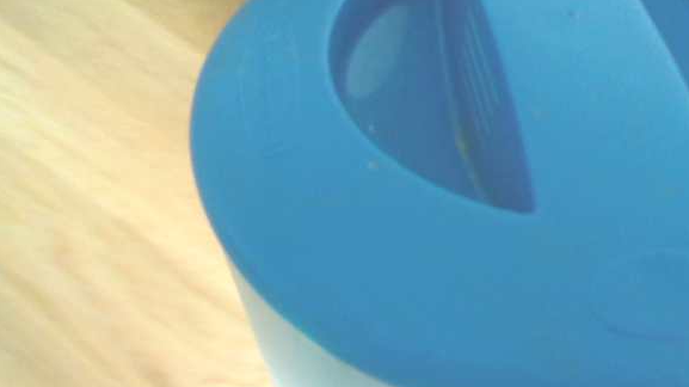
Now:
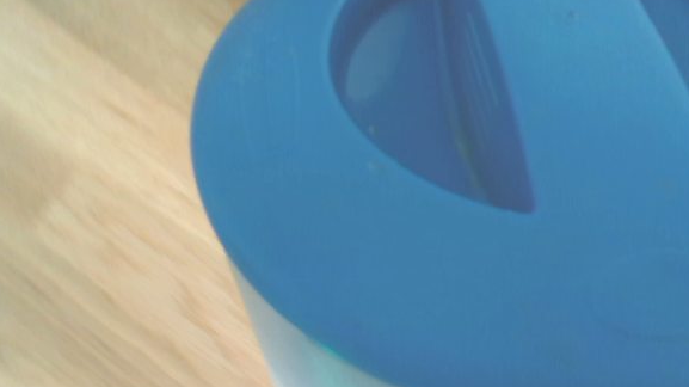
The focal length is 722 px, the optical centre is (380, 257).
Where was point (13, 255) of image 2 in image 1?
out of view
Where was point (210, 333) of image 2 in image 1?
[85, 283]
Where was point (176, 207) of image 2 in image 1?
[53, 155]
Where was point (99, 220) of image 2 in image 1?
out of view
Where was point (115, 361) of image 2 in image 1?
out of view
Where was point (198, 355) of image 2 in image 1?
[71, 304]
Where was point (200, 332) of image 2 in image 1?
[73, 281]
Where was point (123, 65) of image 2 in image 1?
[7, 13]
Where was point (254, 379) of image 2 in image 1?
[129, 329]
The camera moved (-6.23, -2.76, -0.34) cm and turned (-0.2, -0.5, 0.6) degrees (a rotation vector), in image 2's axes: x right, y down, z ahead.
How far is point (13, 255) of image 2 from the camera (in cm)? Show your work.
Match in image 1: out of view, so can't triangulate
Estimated depth ≈ 39.6 cm
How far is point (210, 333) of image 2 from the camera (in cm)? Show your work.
Match in image 1: (85, 283)
Lens distortion: small
Without the rotation = (85, 283) rotated by (0.2, 0.5, -0.6) degrees = (93, 283)
Shift in x = 93 - 210 = -117 px
Pixels from centre = 93 - 380 = -287 px
Depth = (focal length × move right - pixels from centre × move ahead) / shift = (722 × (-6.23) - (-287) × (-0.34)) / (-117) = (-4498.06 - 97.58) / (-117) = -4595.64 / (-117) = 39.3 cm
